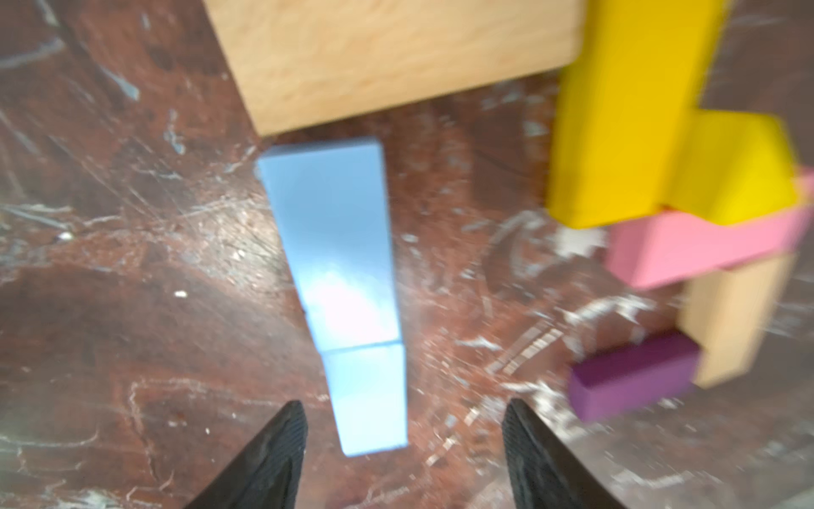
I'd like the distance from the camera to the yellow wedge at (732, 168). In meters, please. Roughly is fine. Approximately 0.07 m.
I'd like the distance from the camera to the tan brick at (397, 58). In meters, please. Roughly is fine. Approximately 0.06 m.
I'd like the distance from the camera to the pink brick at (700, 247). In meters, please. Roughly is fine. Approximately 0.10 m.
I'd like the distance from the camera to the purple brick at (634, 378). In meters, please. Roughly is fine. Approximately 0.14 m.
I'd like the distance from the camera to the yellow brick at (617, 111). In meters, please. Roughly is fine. Approximately 0.07 m.
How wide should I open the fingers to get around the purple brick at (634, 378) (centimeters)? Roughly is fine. 3 cm, roughly.
